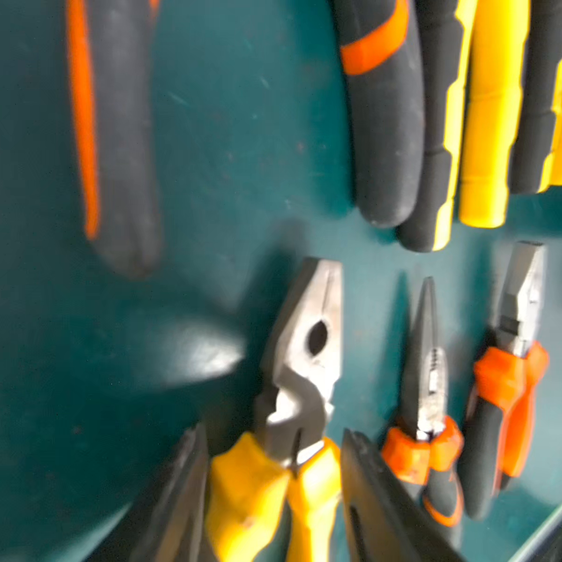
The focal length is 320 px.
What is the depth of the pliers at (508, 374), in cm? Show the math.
True span ≈ 16.1 cm
Endpoints: (477, 519), (537, 243)
Span in the image = √((537 − 477)² + (519 − 243)²) = 282 px
Distance from the camera = focal length × true span / span in the image = 320 × 16.1 / 282 = 18.3 cm
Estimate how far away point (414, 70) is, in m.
0.086
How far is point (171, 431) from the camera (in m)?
0.092
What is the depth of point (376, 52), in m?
0.085
